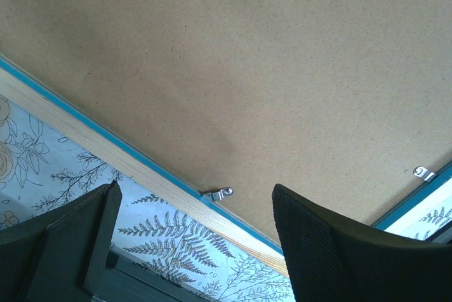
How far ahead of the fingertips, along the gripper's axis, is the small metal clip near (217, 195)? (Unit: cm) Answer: The fingertips would draw even with the small metal clip near (217, 195) after a forward move of 2.2 centimeters.
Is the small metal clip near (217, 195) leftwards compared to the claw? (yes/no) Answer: No
